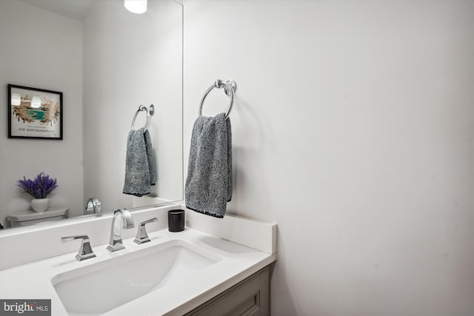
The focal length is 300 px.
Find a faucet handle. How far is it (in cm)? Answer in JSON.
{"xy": [84, 246], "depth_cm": 91.5}
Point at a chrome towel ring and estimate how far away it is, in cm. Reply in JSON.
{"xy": [227, 90], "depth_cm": 108.7}
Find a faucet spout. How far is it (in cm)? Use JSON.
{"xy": [117, 227], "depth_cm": 97.9}
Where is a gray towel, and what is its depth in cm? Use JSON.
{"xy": [209, 166], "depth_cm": 99.3}
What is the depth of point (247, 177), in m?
1.046
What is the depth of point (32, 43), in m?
0.924
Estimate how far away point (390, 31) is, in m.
0.753
